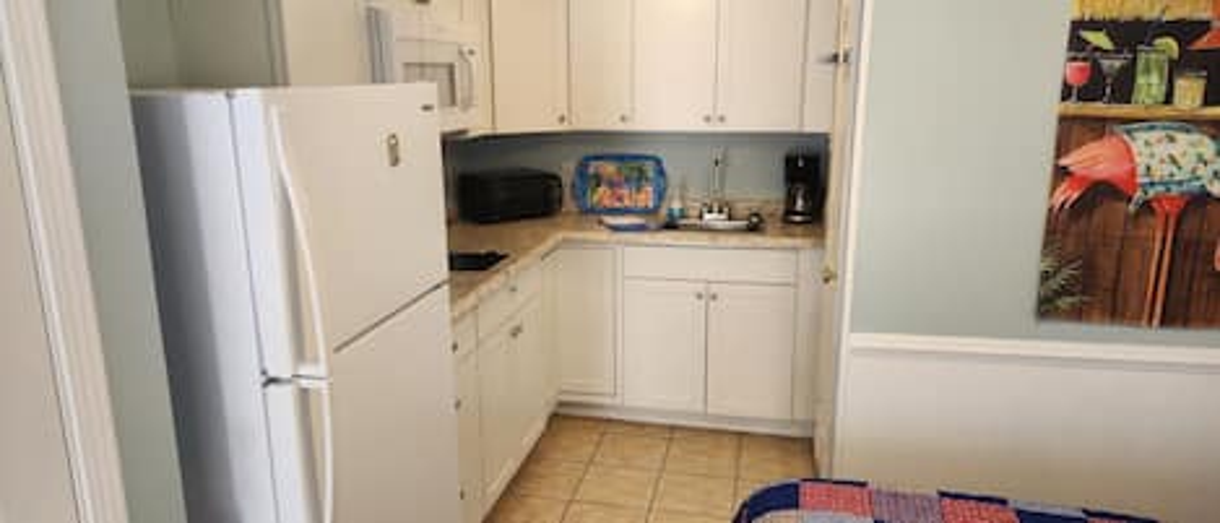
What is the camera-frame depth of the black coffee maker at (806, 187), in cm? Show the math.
Edges: (804, 150), (803, 223)
Real size across the view ≈ 32.1 cm
Size in pixels = √((804 - 803)² + (223 - 150)²) = 73 px
Focal length ≈ 800 px
Depth = focal length × real size / size in pixels = 800 × 32.1 / 73 = 351.8 cm
